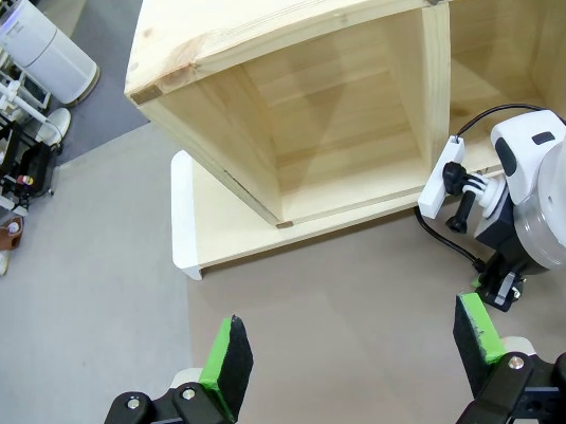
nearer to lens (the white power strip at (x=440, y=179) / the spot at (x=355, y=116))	the white power strip at (x=440, y=179)
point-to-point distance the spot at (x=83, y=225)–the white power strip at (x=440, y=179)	1701 mm
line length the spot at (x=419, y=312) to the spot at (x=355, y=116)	256 mm
